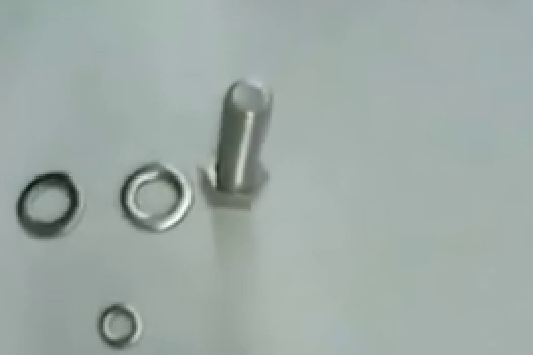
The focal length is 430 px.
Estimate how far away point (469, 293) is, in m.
0.206
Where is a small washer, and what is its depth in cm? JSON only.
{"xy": [153, 175], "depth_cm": 21.5}
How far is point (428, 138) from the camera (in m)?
0.250
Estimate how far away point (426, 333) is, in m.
0.195
